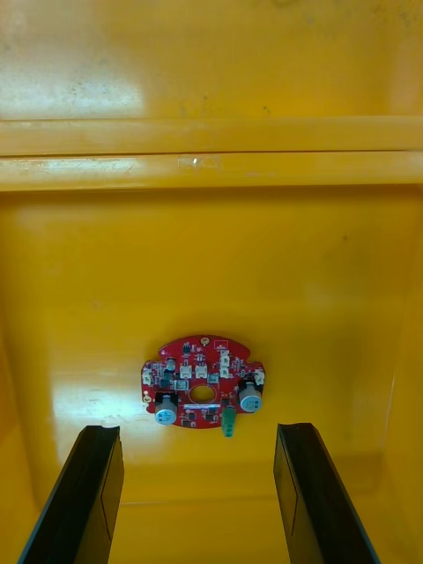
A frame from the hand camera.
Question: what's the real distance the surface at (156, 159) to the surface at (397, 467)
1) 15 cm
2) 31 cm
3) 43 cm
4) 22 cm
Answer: 2)

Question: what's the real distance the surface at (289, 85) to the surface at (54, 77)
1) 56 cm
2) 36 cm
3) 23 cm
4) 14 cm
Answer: 4)

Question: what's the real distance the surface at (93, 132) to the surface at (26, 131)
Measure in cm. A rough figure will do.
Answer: 3 cm

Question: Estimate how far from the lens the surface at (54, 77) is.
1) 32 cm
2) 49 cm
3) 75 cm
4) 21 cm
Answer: 4)

